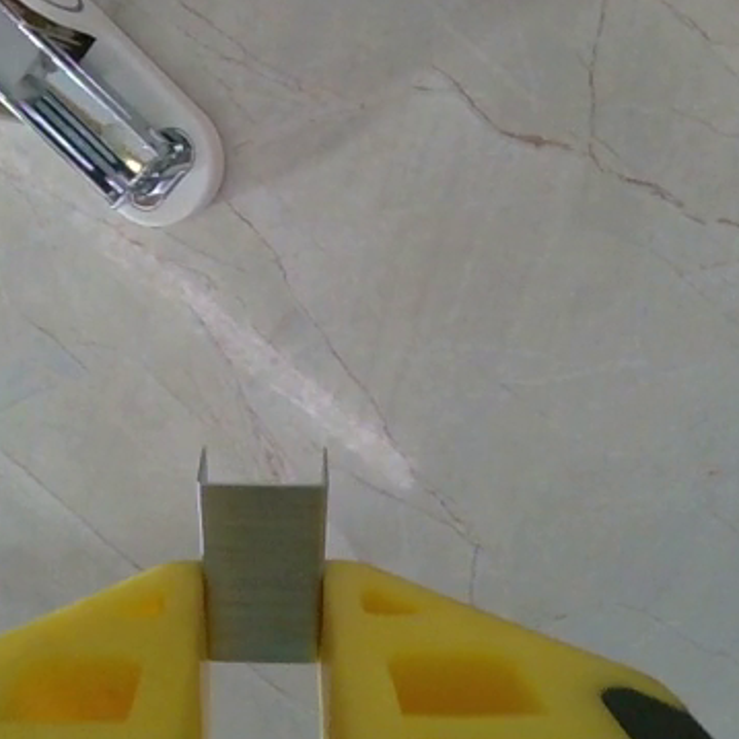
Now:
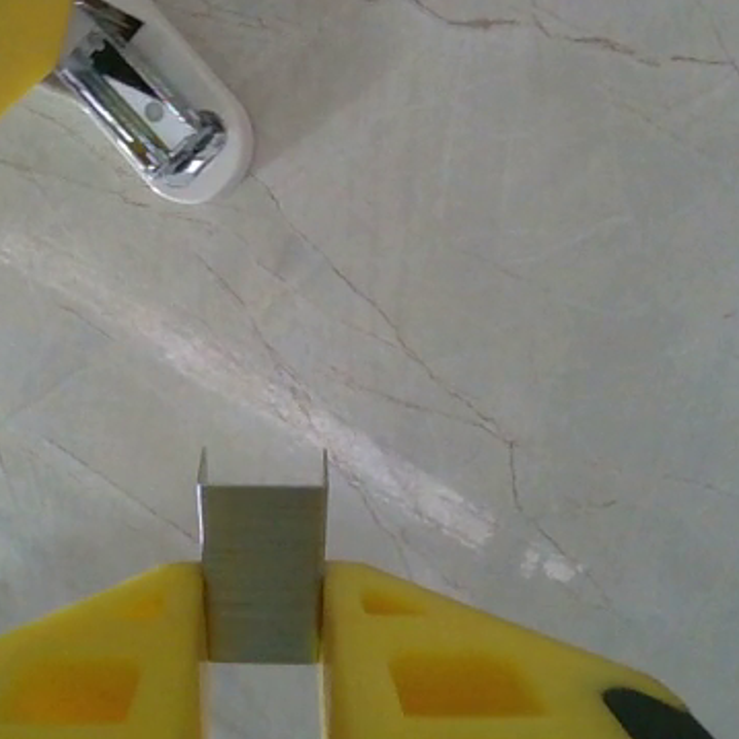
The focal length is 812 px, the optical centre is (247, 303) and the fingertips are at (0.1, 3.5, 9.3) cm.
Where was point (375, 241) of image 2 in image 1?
[380, 332]
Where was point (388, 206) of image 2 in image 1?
[399, 301]
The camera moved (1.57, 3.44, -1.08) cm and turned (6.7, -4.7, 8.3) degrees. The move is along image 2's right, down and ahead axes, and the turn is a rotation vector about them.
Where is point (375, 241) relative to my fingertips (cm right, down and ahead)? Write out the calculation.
Match in image 1: (380, 332)
Lens distortion: small
Corrected for the turn = (380, 332) rotated by (-6.7, 4.7, -8.3) degrees = (461, 404)
Parallax in y = 404 - 241 = 163 px
Pixels from centre = 404 - 303 = 101 px
Depth = (focal length * move down - pixels from centre * move ahead) / parallax = (812 * 3.44 - 101 * (-1.08)) / 163 = (2793.28 - (-109.08)) / 163 = 2902.36 / 163 = 17.8 cm
Right of the camera = (x - centre x) * depth / focal length = (375 - 247) * 17.8 / 812 = 2.8 cm
Down from the camera = (y - centre y) * depth / focal length = (241 - 303) * 17.8 / 812 = -1.4 cm
Offset = (right, down, depth) - fingertips = (2.8, -1.4, 17.8) - (0.1, 3.5, 9.3) = (2.7, -4.9, 8.5) cm
Is that point where the fingertips would close? no
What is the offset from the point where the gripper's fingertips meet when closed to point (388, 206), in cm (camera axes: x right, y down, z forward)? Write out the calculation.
Match in image 1: (399, 301)
Lens distortion: small
Corrected for the turn = (399, 301) rotated by (-6.7, 4.7, -8.3) degrees = (475, 369)
Parallax in y = 369 - 206 = 163 px
Pixels from centre = 369 - 303 = 66 px
Depth = (focal length * move down - pixels from centre * move ahead) / parallax = (812 * 3.44 - 66 * (-1.08)) / 163 = (2793.28 - (-71.28)) / 163 = 2864.56 / 163 = 17.6 cm
Right of the camera = (x - centre x) * depth / focal length = (388 - 247) * 17.6 / 812 = 3.1 cm
Down from the camera = (y - centre y) * depth / focal length = (206 - 303) * 17.6 / 812 = -2.1 cm
Offset = (right, down, depth) - fingertips = (3.1, -2.1, 17.6) - (0.1, 3.5, 9.3) = (3.0, -5.6, 8.3) cm
Is that point where the fingertips would close? no
